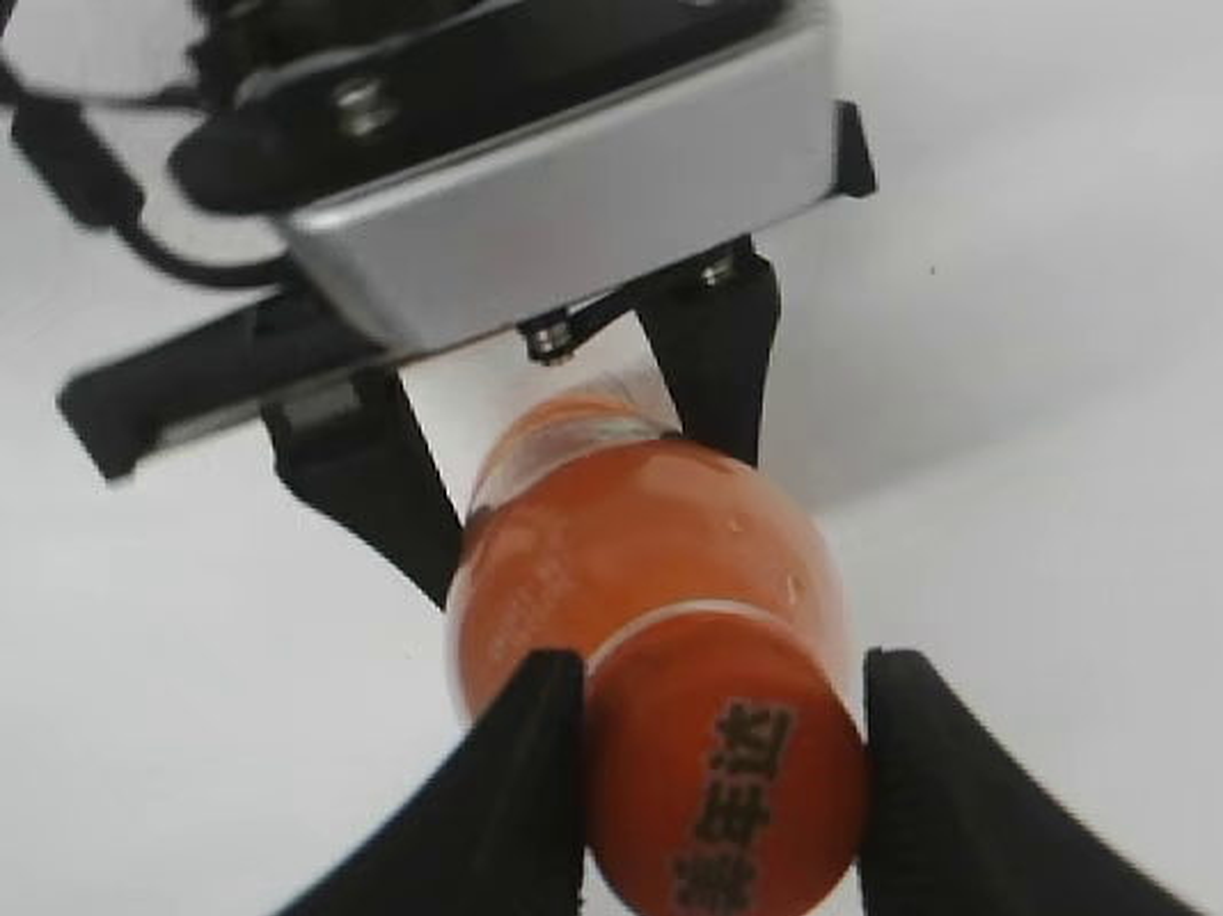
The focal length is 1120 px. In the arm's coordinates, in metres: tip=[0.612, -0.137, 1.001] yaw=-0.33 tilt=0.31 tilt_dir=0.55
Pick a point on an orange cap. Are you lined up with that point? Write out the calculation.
Orange cap: pixel (729, 791)
Going straight down, the gripper lands at: (727, 743)
Error right in the picture ≈ -0.002 m
Error up in the picture ≈ 0.000 m
Picture right, in the arm's axes = (cos(yaw), sin(yaw)) = (cos(-0.33), sin(-0.33)) = (0.946, -0.324)
Picture up, in the arm's axes = (-sin(yaw), cos(yaw)) = (0.324, 0.946)
Move = error right * picture right + error up * picture up = -0.002 * (0.946, -0.324) + 0.000 * (0.324, 0.946) = (-0.002, 0.001) m
Goal = tip + move = (0.612, -0.137) + (-0.002, 0.001) = (0.610, -0.136) m
Length of the move = sqrt((-0.002)^2 + 0.001^2) = 0.002 m
Lined up (within 0.02 m)? 0.002 < 0.02, so yes
